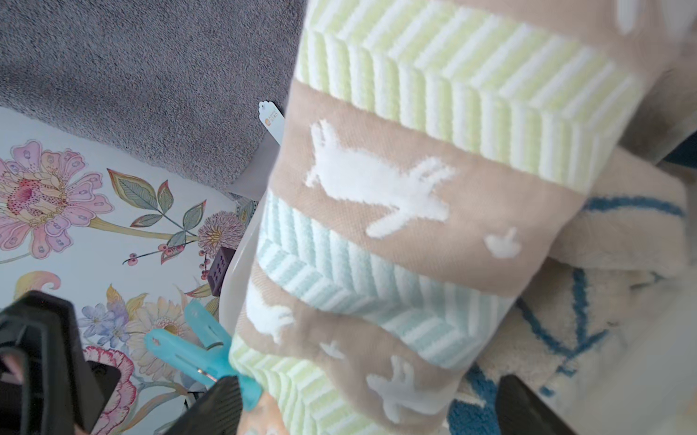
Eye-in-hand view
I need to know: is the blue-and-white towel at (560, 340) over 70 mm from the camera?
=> yes
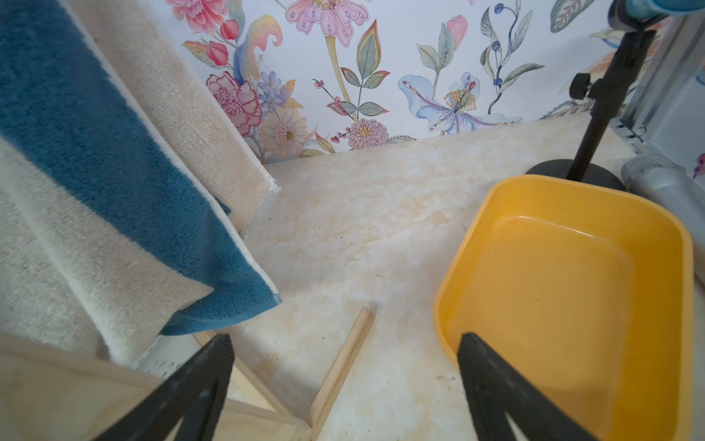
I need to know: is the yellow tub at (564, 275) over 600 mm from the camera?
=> no
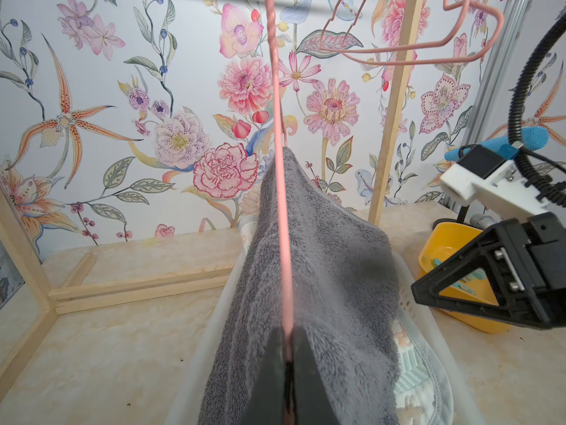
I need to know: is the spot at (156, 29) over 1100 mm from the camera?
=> no
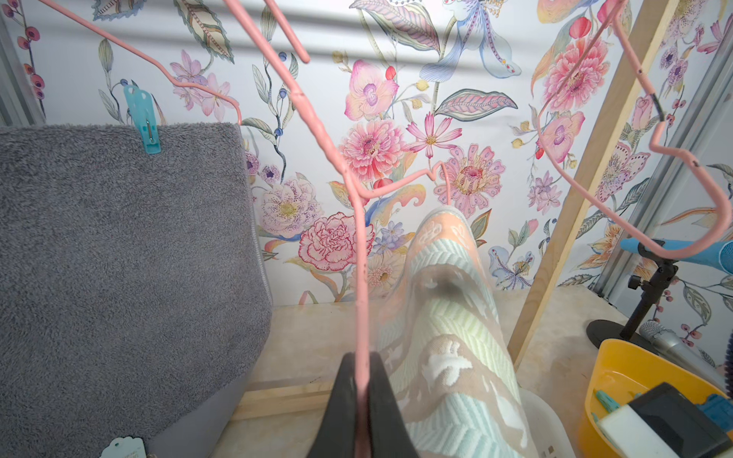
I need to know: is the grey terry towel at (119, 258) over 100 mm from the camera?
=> yes
